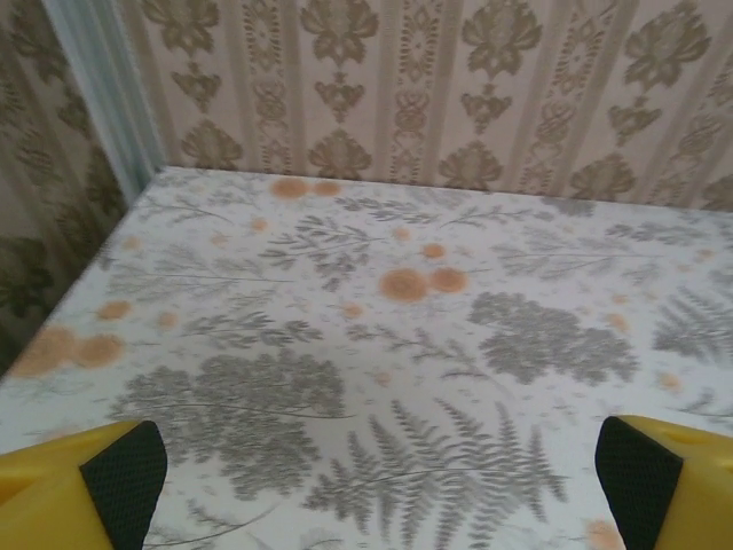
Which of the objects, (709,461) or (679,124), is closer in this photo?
(709,461)

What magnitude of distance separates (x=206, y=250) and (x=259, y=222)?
0.192ft

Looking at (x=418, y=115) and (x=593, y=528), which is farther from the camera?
(x=418, y=115)

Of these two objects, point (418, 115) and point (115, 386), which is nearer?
point (115, 386)

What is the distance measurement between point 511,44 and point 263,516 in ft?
1.356

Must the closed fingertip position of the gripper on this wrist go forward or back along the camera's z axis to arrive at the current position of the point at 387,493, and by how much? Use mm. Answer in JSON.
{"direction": "forward", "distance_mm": 174}

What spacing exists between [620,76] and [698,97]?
78 mm

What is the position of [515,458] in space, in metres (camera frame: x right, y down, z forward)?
(0.094, 0.118, 0.286)

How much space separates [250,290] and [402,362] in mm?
143

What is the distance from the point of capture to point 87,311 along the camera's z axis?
14.01 inches

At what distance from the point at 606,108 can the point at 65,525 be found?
488 millimetres

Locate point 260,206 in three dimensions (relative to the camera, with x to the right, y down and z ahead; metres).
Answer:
(-0.113, -0.071, 0.458)

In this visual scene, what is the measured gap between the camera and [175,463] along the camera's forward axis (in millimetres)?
275

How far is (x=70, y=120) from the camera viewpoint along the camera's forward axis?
39.9 cm

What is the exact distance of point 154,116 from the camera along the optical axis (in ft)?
1.529

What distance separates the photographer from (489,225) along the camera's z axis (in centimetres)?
45.1

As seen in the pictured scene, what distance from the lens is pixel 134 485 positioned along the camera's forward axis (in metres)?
0.084

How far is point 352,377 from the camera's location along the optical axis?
1.059 feet

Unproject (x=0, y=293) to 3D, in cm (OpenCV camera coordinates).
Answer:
(-28.8, 1.4, 34.3)

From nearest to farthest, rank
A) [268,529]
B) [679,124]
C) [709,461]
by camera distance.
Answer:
[709,461], [268,529], [679,124]

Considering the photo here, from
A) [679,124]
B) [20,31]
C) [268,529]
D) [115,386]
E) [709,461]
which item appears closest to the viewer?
[709,461]

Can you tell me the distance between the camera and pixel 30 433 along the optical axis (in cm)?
28.4

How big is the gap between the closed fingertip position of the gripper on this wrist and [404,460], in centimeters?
20.7

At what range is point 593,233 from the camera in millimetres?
450

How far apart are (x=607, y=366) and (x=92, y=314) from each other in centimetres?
40.5

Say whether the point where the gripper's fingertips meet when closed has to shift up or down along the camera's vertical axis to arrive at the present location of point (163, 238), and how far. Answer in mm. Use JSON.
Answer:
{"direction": "up", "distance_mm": 69}

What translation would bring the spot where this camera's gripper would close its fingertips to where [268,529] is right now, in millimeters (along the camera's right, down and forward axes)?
(-60, 110, 157)
